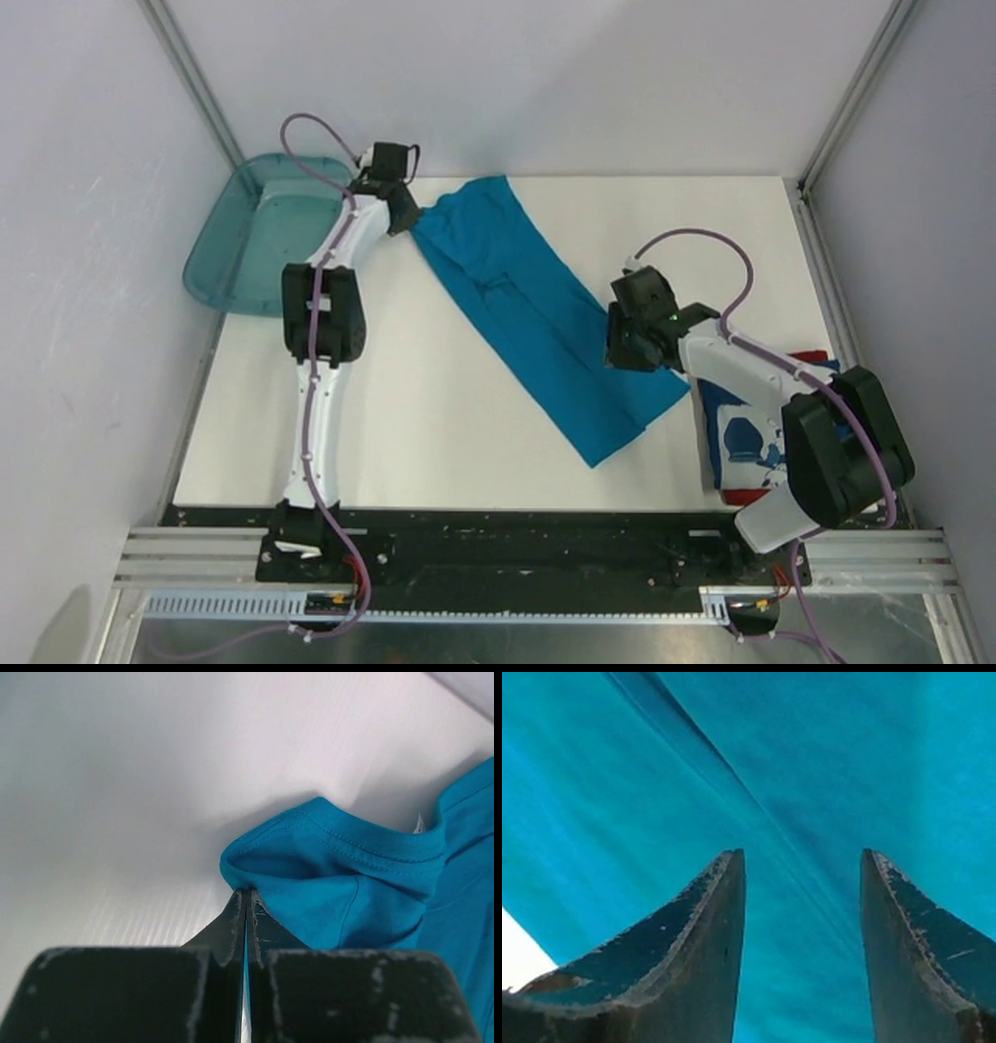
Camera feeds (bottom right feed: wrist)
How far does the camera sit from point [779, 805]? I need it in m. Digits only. 0.200
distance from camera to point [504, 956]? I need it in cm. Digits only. 26.9
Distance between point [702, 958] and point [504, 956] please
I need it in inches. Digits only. 7.9
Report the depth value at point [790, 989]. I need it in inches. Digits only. 9.2
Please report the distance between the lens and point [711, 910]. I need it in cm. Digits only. 10.4
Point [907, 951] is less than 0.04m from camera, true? No.
